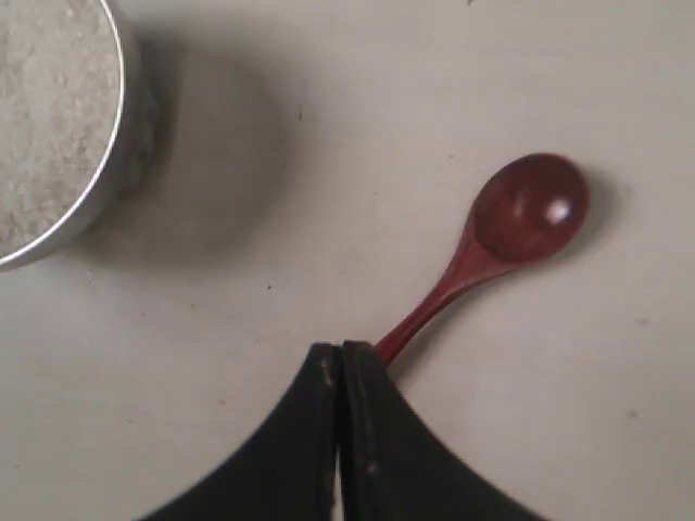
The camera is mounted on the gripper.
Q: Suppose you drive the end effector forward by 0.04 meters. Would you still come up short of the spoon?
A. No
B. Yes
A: B.
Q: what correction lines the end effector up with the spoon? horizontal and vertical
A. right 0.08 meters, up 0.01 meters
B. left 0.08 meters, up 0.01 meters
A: A.
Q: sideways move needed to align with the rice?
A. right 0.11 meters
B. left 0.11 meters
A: B.
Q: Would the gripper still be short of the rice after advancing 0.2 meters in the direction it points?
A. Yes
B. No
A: B.
